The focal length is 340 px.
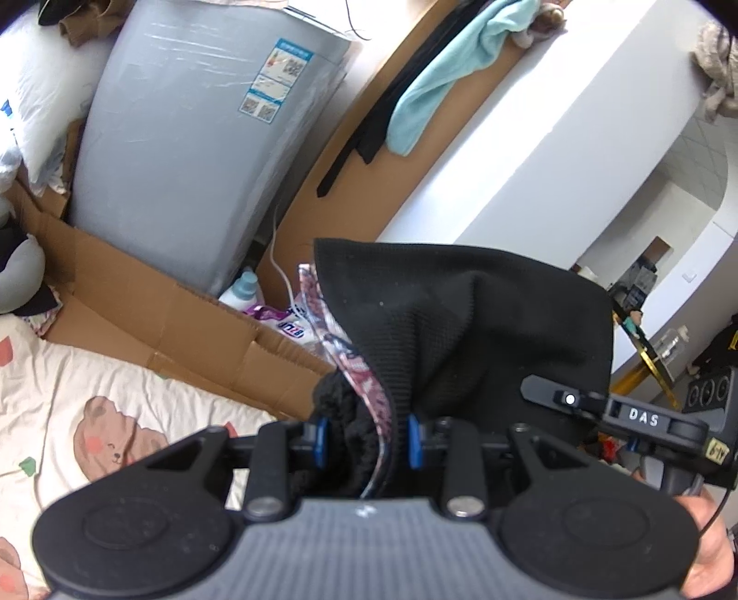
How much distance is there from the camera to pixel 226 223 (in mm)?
572

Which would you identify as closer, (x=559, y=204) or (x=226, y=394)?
(x=559, y=204)

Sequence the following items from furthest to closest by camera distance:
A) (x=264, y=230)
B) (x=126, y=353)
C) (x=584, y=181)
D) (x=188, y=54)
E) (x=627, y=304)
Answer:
1. (x=627, y=304)
2. (x=264, y=230)
3. (x=126, y=353)
4. (x=584, y=181)
5. (x=188, y=54)

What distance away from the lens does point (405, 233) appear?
0.71 m

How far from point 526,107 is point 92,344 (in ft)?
3.26

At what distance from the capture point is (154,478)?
6.2cm

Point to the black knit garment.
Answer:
[461, 323]

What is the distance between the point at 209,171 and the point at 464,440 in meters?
0.58

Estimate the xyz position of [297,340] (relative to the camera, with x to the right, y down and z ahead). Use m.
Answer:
(-0.145, 0.031, 0.705)

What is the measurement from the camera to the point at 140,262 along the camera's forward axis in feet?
1.86

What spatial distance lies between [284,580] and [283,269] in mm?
872

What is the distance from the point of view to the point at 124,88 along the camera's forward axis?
0.38 metres

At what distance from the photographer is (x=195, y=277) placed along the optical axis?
63.9cm

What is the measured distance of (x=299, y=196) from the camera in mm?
766

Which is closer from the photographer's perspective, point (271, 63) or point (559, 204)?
point (271, 63)

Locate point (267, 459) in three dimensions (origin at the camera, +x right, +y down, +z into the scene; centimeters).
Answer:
(-2.5, 3.4, 7.9)

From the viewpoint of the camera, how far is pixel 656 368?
0.83 m

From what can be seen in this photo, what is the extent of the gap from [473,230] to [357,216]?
0.34 meters

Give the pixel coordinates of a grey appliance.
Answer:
(194, 153)
